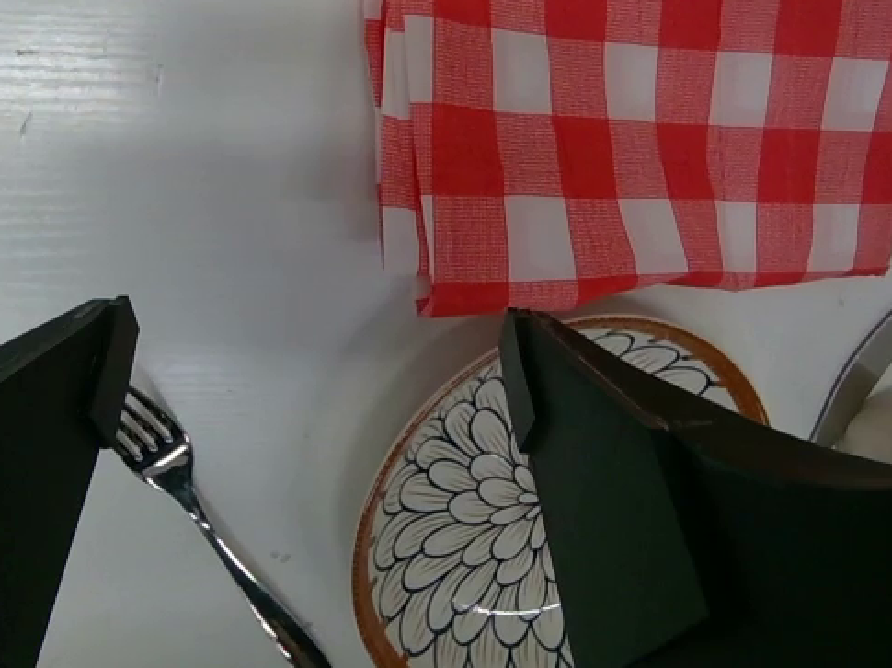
With respect to the fingers, the knife is located on the right.
The left/right displacement of the cloth @ 646,4 relative to the tool tip is 12.9 cm to the right.
The gap between the jaw tips and the plate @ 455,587 is about 24.5 cm.
Horizontally, the fork is offset from the gripper to the left.
